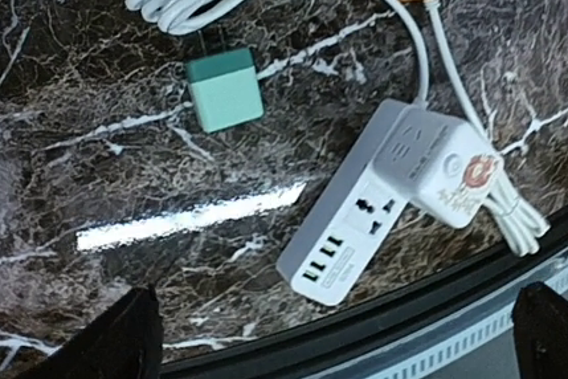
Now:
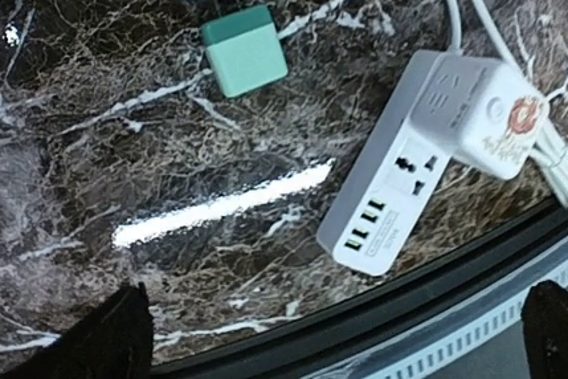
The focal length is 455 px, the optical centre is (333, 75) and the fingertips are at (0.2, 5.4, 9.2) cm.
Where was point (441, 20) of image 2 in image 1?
[410, 72]
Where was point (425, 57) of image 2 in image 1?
[392, 107]
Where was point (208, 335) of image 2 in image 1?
[168, 349]
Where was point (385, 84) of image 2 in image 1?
[353, 128]
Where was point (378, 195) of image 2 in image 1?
[337, 232]
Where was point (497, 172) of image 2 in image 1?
[449, 221]
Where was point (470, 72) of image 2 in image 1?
[432, 127]
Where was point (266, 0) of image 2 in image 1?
[249, 42]
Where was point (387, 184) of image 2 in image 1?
[346, 222]
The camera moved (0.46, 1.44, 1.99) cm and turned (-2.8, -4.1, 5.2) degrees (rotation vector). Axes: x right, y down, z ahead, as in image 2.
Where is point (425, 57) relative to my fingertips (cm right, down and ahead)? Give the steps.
Match in image 1: (392, 107)
Lens distortion: small
Without the rotation = (392, 107) rotated by (2.8, 4.1, -5.2) degrees = (427, 78)
Disparity in y = 78 − 57 = 21 px
Pixels from centre = 78 − 75 = 3 px
Depth = (focal length × move down − pixels from centre × move ahead) ÷ disparity = (455 × 1.44 − 3 × 1.99) ÷ 21 = (655.2 − 5.97) ÷ 21 = 649.23 ÷ 21 = 30.9 cm
Right of the camera ≈ 6.4 cm
Down from the camera ≈ -1.3 cm
Offset = (right, down, depth) − fingertips = (6.4, -1.3, 30.9) − (0.2, 5.4, 9.2) = (6.2, -6.7, 21.7) cm
Is that point where the fingertips would close? no
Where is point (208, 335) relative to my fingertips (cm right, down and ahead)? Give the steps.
Match in image 1: (168, 349)
Lens distortion: too large to triangulate
Depth ≈ 28.1 cm
Right of the camera ≈ -8.9 cm
Down from the camera ≈ 18.6 cm
Offset = (right, down, depth) − fingertips = (-8.9, 18.6, 28.1) − (0.2, 5.4, 9.2) = (-9.1, 13.2, 18.9) cm
Is that point where the fingertips would close? no
